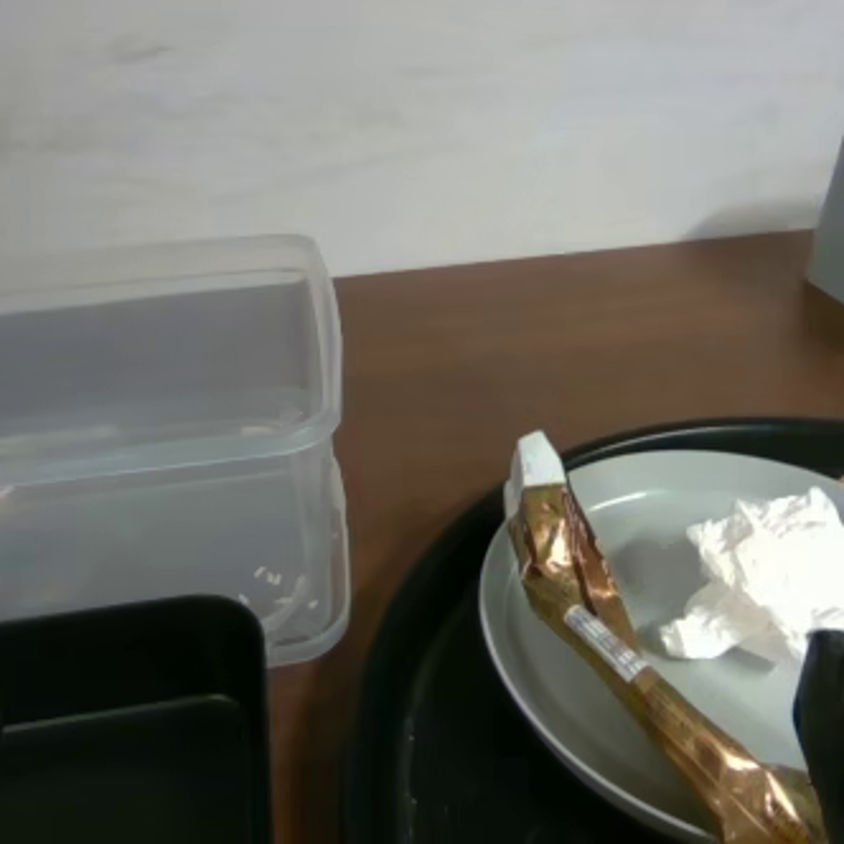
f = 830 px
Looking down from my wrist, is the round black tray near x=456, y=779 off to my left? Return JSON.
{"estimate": false}
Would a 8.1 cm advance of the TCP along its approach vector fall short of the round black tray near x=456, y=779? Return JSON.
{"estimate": true}
